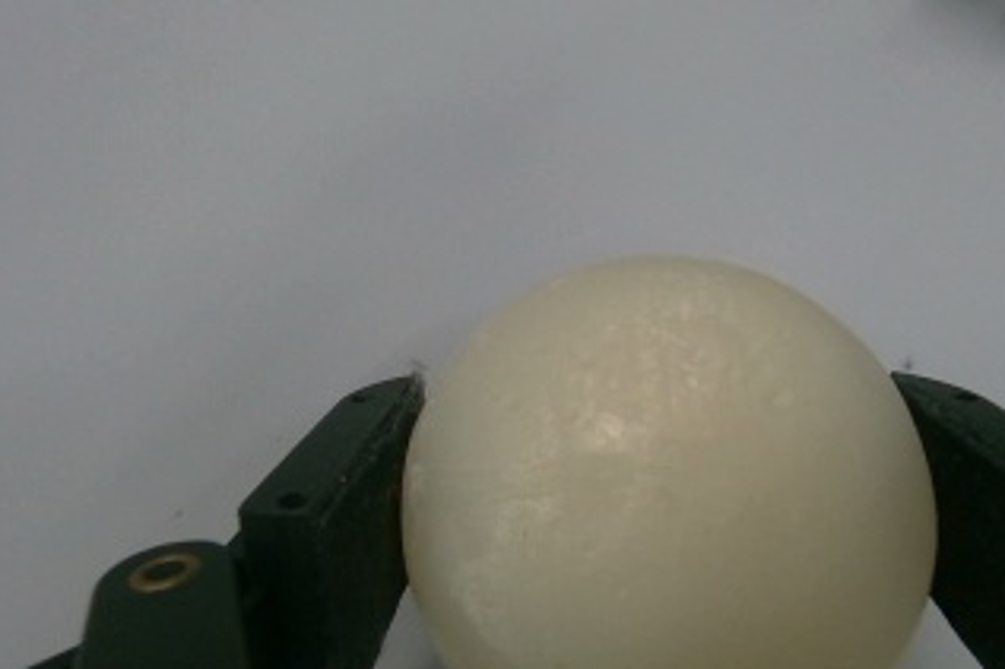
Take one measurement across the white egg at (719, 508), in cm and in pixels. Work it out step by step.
Real size ≈ 6.2 cm
Opposite edges: (404, 508), (933, 508)
Size in the image = 933 - 404 = 529 px
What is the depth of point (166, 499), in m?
0.12
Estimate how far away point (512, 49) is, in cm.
16.4
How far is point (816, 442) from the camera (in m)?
0.08
